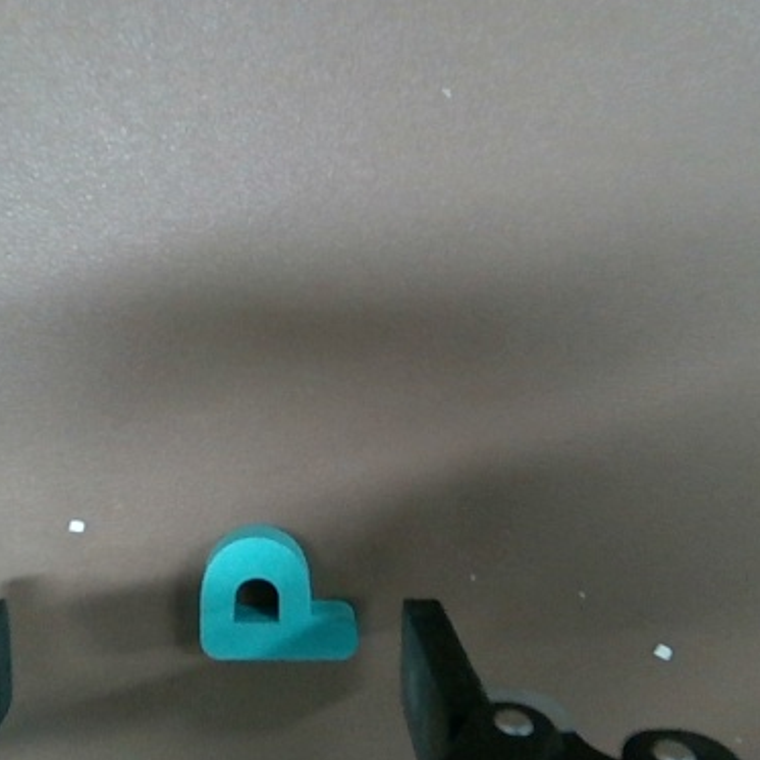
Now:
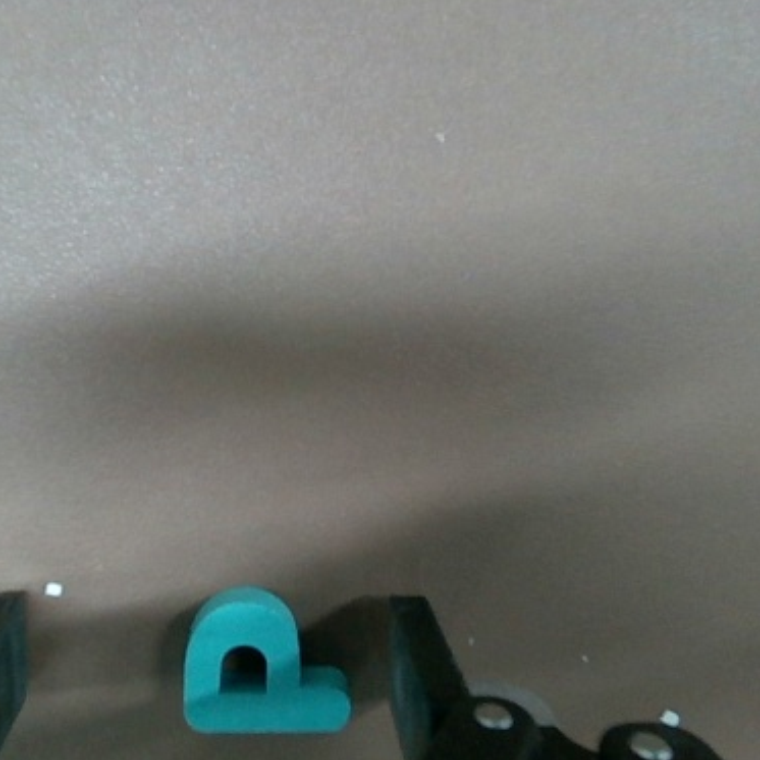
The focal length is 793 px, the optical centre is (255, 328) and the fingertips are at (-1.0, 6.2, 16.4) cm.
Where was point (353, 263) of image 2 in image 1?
[362, 215]
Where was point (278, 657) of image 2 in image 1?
[289, 589]
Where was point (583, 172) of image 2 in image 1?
[586, 126]
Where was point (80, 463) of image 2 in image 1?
[95, 437]
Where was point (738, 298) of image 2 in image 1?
[737, 249]
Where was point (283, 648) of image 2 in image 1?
[295, 581]
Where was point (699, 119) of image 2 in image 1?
[701, 73]
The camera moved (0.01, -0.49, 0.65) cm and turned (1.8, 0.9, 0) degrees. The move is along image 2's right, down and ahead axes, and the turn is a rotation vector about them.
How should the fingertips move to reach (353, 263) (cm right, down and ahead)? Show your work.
In image 1: (362, 215)
Lens distortion: small
With the camera's turn undone = (362, 215) rotated by (-1.8, -0.9, 0) degrees = (349, 241)
Disparity in y = 241 - 263 = -22 px
Pixels from centre = 241 - 328 = -87 px
Depth = (focal length * move down - pixels from centre * move ahead) / disparity = (793 * (-0.49) - (-87) * 0.65) / (-22) = (-388.57 - (-56.55)) / (-22) = -332.02 / (-22) = 15.1 cm
Right of the camera = (x - centre x) * depth / focal length = (353 - 255) * 15.1 / 793 = 1.9 cm
Down from the camera = (y - centre y) * depth / focal length = (263 - 328) * 15.1 / 793 = -1.2 cm
From the fingertips = (right, down, depth) - fingertips = (1.9, -1.2, 15.1) - (-1.0, 6.2, 16.4) = (2.9, -7.4, -1.3) cm
Between the fingers? no
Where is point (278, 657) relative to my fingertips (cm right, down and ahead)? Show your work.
In image 1: (289, 589)
Lens distortion: small
With the camera's turn undone = (289, 589) rotated by (-1.8, -0.9, 0) degrees = (277, 617)
Disparity in y = 617 - 657 = -40 px
Pixels from centre = 617 - 328 = 289 px
Depth = (focal length * move down - pixels from centre * move ahead) / disparity = (793 * (-0.49) - 289 * 0.65) / (-40) = (-388.57 - 187.85) / (-40) = -576.42 / (-40) = 14.4 cm
Right of the camera = (x - centre x) * depth / focal length = (278 - 255) * 14.4 / 793 = 0.4 cm
Down from the camera = (y - centre y) * depth / focal length = (657 - 328) * 14.4 / 793 = 6.0 cm
From the fingertips = (right, down, depth) - fingertips = (0.4, 6.0, 14.4) - (-1.0, 6.2, 16.4) = (1.4, -0.2, -2.0) cm
Between the fingers? yes
